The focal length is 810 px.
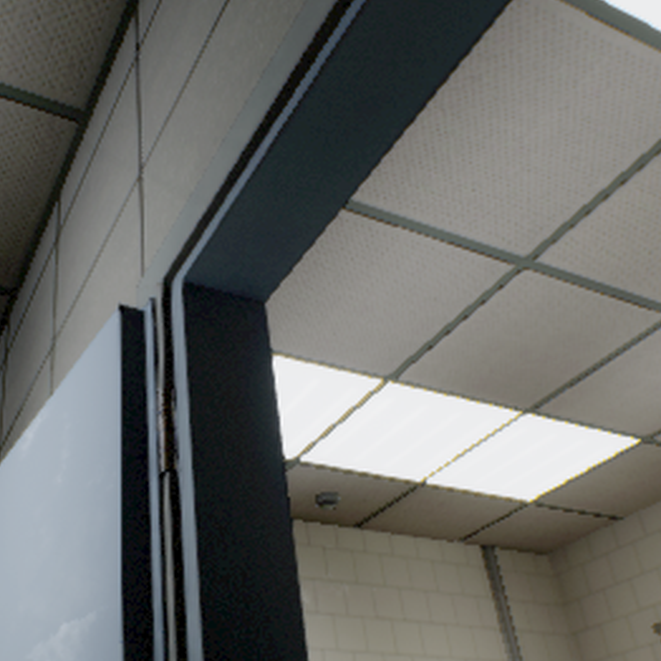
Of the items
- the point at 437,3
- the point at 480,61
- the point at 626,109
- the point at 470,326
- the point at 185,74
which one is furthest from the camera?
the point at 470,326

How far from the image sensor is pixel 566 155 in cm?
333

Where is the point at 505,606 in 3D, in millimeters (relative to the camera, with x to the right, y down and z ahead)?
(1343, 2209, 6436)

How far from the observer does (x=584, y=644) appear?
658 centimetres

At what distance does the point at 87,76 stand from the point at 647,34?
183cm

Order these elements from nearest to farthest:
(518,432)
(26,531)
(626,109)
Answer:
(26,531) → (626,109) → (518,432)

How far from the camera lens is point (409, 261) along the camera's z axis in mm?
3683

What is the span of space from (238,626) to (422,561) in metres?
5.24

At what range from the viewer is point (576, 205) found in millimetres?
3573

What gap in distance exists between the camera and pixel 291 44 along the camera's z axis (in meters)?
1.40

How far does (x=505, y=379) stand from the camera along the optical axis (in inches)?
182

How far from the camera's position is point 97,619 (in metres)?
1.37

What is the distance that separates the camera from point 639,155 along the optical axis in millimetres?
3402

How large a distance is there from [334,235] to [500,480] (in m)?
2.89

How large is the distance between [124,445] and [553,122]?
2267 mm

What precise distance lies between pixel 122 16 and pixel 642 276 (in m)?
2.63

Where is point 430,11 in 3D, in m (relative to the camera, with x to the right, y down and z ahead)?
(0.13, -0.46, 1.30)

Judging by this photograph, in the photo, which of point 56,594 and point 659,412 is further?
point 659,412

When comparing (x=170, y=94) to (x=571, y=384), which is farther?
(x=571, y=384)

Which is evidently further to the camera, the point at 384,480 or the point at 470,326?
the point at 384,480

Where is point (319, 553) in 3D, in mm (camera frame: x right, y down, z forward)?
(-106, 1644, 5778)

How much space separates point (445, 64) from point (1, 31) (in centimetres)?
171

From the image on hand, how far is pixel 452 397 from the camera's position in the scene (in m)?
4.71
